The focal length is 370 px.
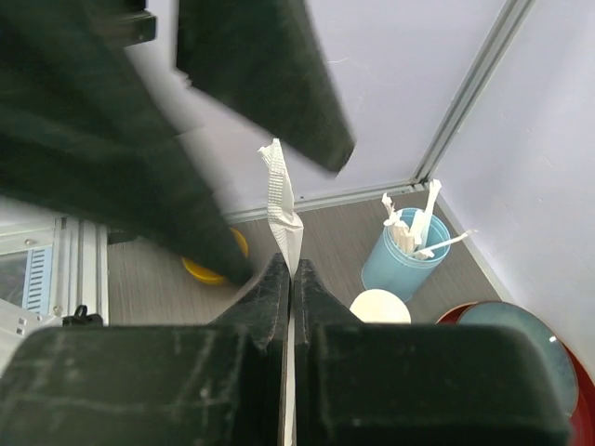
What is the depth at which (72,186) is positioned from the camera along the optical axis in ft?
0.245

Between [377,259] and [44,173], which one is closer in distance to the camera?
[44,173]

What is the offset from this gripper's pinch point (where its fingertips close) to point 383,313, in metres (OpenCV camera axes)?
(0.126, 0.114, 0.379)

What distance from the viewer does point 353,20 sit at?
0.547m

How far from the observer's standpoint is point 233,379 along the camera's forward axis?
3.7cm

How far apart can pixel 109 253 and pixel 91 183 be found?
667 mm

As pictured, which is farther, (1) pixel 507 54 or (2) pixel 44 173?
(1) pixel 507 54

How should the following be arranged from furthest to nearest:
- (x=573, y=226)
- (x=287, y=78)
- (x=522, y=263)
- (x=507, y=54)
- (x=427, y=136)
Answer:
(x=427, y=136)
(x=522, y=263)
(x=507, y=54)
(x=573, y=226)
(x=287, y=78)

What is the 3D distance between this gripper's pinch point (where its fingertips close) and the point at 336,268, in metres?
0.561

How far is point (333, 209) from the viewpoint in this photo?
790mm

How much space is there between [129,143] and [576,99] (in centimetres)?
69.0

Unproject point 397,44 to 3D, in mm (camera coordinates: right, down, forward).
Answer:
(164, -297, 601)

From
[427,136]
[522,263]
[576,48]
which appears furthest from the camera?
[427,136]

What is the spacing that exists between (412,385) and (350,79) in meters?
0.659

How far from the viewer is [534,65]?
1.980ft

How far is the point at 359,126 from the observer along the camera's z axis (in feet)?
2.392

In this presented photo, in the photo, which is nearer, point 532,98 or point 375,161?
point 532,98

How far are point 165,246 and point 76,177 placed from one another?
0.073 feet

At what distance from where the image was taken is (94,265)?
0.640 meters

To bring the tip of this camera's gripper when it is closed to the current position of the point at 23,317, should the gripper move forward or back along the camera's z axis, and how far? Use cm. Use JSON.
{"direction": "forward", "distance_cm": 22.4}

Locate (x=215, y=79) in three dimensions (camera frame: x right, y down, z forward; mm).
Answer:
(-30, -52, 132)

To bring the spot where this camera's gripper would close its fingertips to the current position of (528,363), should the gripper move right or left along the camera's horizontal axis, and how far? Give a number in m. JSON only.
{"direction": "right", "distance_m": 0.024}

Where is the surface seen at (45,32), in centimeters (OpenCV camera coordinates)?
(-3.9, -2.9, 5.5)

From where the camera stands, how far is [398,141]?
2.621 feet

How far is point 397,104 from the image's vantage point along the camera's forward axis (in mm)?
709

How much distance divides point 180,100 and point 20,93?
0.549 m

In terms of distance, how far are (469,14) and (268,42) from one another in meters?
0.631
